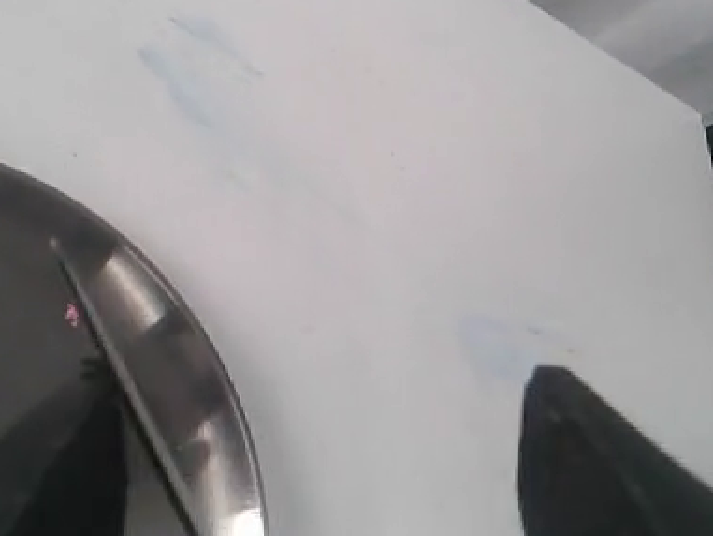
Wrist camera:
Estimate the camera's range to the surface at (109, 227). No need to be exact.

0.35 m

Estimate the camera's range to the surface at (111, 420). No need to be exact.

0.11 m

Estimate the camera's range to the surface at (182, 145). No need to be exact.

0.41 m

Estimate the camera's range to the surface at (427, 518). No need to be exact.

0.43 m

Estimate the camera's range to the surface at (414, 343). No need to be exact.

0.47 m

